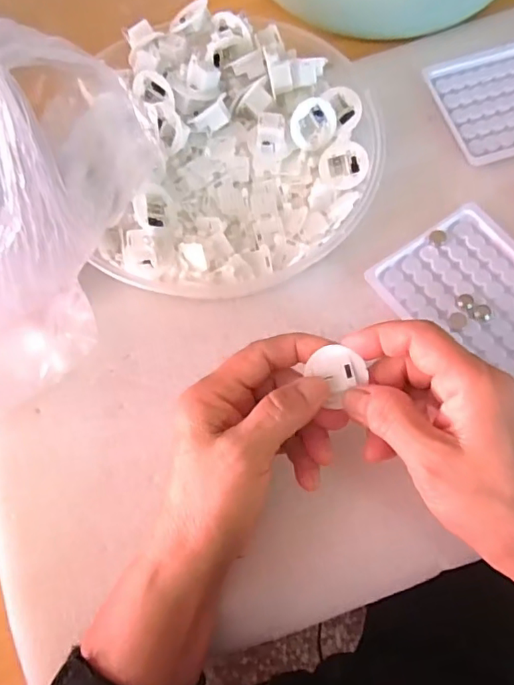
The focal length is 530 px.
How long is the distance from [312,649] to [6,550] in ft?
2.477

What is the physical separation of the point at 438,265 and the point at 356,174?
82 mm

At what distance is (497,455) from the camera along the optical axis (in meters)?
0.217

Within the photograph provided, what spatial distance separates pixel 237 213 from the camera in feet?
1.221

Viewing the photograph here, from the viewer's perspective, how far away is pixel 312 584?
0.974 ft

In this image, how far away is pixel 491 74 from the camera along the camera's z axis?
0.419 meters

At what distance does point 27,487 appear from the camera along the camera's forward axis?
12.45 inches

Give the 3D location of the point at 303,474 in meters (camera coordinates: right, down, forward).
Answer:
(0.025, 0.071, 0.279)

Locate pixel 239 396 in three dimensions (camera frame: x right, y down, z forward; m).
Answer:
(-0.008, 0.028, 0.270)

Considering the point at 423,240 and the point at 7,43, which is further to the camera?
the point at 423,240

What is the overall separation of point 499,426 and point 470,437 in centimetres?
1.3

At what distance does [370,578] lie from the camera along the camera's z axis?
0.290 meters

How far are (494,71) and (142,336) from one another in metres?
0.335

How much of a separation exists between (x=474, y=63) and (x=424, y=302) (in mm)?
212

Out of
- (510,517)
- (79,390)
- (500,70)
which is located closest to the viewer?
(510,517)

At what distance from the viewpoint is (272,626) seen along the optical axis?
0.294 metres

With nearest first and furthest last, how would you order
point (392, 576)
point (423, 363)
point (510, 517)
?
point (510, 517) → point (423, 363) → point (392, 576)

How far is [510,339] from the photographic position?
33.2cm

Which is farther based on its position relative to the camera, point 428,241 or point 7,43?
point 428,241

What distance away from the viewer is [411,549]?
29.1cm

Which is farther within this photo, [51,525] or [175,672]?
[51,525]

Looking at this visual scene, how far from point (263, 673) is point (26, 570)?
757 millimetres

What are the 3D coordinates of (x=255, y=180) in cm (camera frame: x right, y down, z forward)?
(0.0, -11.1, 38.2)
